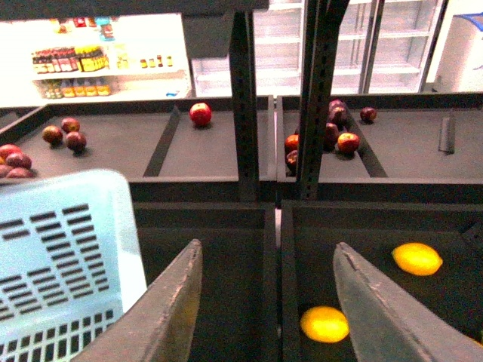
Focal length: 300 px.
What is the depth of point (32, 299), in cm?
36.8
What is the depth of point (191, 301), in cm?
8.7
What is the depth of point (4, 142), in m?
1.280
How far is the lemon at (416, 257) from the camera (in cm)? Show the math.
Physical size ≈ 7.1 cm
Edges: (409, 272), (424, 244)
Size in pixels = √((424 - 409)² + (272 - 244)²) = 32 px
Distance from the camera = focal length × physical size / size in pixels = 300 × 7.1 / 32 = 66.6 cm
